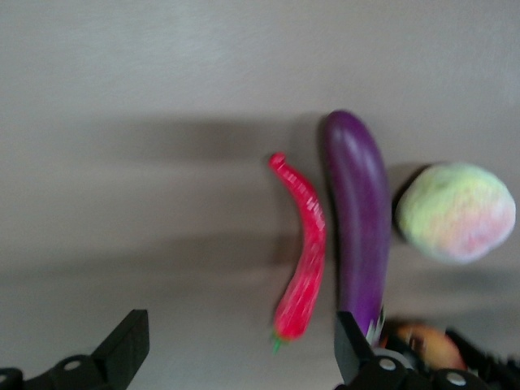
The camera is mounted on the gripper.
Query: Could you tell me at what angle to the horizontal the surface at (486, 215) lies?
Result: 14 deg
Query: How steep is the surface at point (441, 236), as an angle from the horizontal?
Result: 41 deg
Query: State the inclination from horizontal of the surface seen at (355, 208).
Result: 32 deg
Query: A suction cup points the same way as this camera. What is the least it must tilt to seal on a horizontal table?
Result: 21 deg
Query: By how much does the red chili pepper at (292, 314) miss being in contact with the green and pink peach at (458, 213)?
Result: 6 cm
